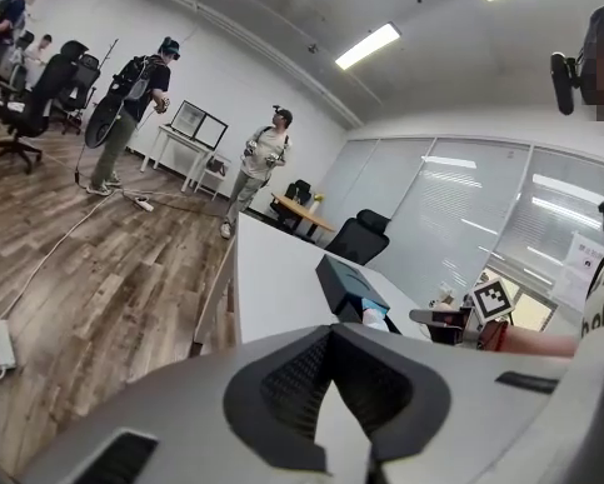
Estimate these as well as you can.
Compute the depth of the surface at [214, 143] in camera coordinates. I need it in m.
Estimated at 2.68 m.
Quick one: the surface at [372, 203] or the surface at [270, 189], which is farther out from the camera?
The surface at [270, 189] is the more distant one.
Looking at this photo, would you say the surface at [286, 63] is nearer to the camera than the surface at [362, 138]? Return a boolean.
True
